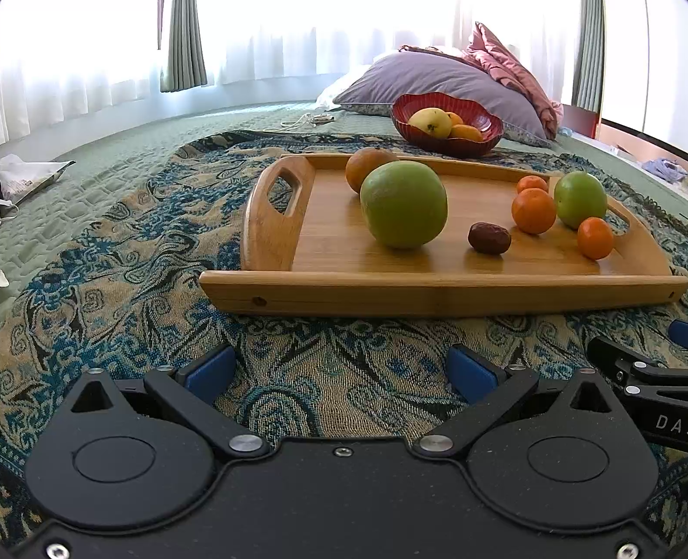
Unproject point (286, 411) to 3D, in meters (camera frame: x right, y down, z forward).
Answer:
(-0.023, 0.053, 0.121)

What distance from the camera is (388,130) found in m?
0.663

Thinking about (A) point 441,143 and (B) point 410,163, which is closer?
(B) point 410,163

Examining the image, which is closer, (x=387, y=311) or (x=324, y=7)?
(x=387, y=311)

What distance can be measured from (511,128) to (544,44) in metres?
1.084

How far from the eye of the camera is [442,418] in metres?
0.118

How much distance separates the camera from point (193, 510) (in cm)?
4.0

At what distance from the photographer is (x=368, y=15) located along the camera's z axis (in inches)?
46.80

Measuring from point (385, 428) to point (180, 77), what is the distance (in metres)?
1.720

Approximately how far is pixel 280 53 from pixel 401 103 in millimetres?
1185

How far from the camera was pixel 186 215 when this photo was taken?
27.1 cm

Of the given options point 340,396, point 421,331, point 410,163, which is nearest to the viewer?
point 340,396

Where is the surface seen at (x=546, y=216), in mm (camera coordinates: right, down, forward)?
(166, -51, 225)

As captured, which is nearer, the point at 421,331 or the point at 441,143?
the point at 421,331

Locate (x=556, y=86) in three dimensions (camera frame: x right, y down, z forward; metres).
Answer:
(1.168, -1.043, 1.250)

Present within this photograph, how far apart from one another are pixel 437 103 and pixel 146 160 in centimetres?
59.5

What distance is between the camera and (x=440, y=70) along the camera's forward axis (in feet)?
2.724

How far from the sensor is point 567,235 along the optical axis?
0.244m

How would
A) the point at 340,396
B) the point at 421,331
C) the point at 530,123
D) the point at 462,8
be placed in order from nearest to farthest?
the point at 340,396, the point at 421,331, the point at 530,123, the point at 462,8

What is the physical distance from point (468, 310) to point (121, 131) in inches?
60.94

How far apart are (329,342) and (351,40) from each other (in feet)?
5.391

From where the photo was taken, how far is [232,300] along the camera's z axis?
158mm

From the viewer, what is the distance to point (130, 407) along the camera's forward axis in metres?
0.064
